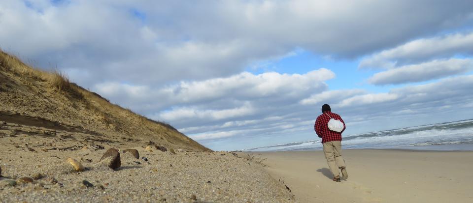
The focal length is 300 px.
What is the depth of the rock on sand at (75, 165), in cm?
369.7
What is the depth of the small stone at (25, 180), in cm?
276.8
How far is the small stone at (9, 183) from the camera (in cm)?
264.3
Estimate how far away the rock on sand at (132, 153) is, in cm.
568.0
